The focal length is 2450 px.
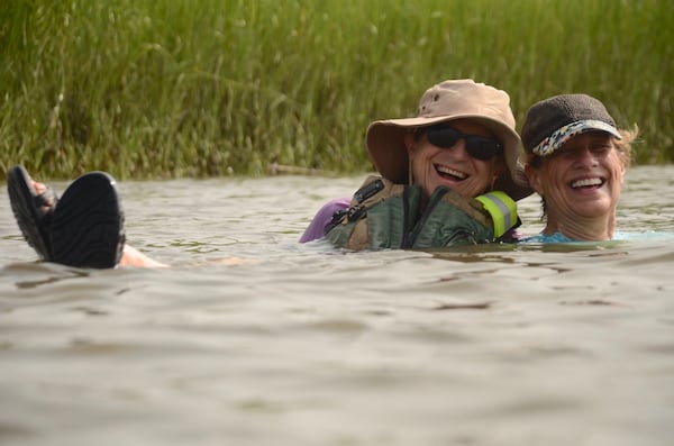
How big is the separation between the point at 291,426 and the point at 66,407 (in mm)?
463

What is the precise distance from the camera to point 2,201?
579 inches

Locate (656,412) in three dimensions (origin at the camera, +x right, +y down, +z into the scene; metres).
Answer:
(0.58, 0.35, 4.49)

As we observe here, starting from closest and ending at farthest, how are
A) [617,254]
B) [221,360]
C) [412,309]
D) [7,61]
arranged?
[221,360], [412,309], [617,254], [7,61]

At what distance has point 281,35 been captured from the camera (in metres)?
19.1

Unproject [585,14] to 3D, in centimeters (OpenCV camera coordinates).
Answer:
(217, -182, 2144)

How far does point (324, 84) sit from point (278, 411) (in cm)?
1511

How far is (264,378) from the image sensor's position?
500 centimetres

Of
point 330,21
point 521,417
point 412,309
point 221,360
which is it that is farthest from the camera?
point 330,21

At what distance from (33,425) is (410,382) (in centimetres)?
93

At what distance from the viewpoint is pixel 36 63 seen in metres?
16.8

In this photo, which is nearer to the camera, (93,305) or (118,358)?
(118,358)

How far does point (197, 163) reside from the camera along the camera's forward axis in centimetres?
1859

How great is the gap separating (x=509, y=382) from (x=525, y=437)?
76 cm

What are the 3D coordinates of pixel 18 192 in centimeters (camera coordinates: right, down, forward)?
(-98, -9, 752)

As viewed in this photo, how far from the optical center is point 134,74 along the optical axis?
17.6 meters

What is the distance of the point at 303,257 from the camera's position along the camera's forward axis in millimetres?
9258

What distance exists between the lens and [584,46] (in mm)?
21344

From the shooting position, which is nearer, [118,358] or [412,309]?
[118,358]

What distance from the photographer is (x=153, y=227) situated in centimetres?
1291

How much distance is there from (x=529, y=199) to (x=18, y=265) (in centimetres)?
968

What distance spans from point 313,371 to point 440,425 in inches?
32.7

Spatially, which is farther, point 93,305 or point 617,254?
point 617,254
